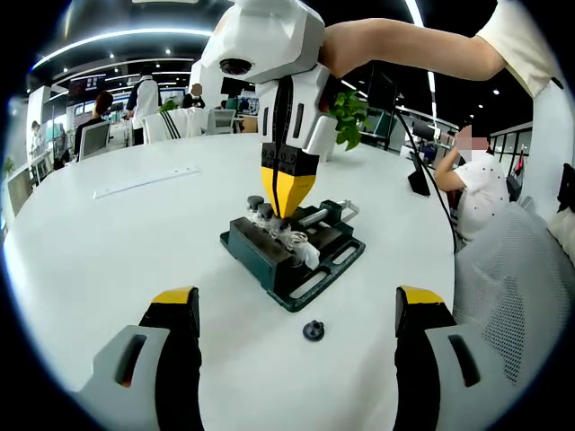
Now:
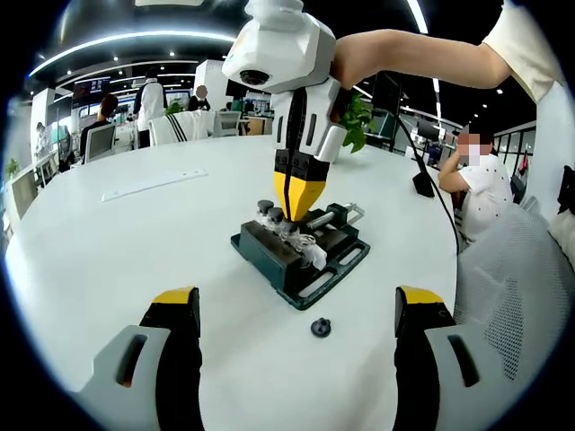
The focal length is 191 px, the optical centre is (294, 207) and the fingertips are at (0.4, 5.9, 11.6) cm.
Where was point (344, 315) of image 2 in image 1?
[339, 317]
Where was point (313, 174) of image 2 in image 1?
[301, 168]
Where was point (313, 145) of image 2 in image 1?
[300, 138]
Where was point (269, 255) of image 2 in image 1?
[259, 253]
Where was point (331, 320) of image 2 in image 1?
[325, 323]
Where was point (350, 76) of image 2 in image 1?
[341, 65]
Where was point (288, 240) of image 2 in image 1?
[279, 237]
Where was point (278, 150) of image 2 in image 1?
[264, 143]
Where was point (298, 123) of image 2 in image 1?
[284, 114]
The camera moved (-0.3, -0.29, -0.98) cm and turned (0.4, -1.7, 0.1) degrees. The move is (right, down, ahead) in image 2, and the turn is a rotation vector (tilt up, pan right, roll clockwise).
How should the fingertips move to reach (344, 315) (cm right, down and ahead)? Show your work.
Same point in image 1: (339, 317)
Lens distortion: too large to triangulate
Estimated depth ≈ 16.5 cm
Right of the camera ≈ 5.0 cm
Down from the camera ≈ 10.9 cm
Offset = (right, down, depth) − fingertips = (5.0, 10.9, 16.5) − (0.4, 5.9, 11.6) = (4.6, 5.0, 4.9) cm
Is that point where the fingertips would close? no
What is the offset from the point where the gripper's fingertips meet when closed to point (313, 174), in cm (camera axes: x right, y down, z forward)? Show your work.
Same point in image 1: (301, 168)
Lens distortion: small
With the camera's turn undone = (301, 168) rotated by (-0.4, 1.7, -0.1) degrees = (307, 169)
Disparity in x = 307 − 313 = -6 px, too small to triangulate
Estimated depth ≈ 15.7 cm
Right of the camera = (x − centre x) × depth / focal length = (313 − 294) × 15.7 / 191 = 1.6 cm
Down from the camera = (y − centre y) × depth / focal length = (174 − 207) × 15.7 / 191 = -2.7 cm
Offset = (right, down, depth) − fingertips = (1.6, -2.7, 15.7) − (0.4, 5.9, 11.6) = (1.2, -8.6, 4.1) cm
Is that point where the fingertips would close? no
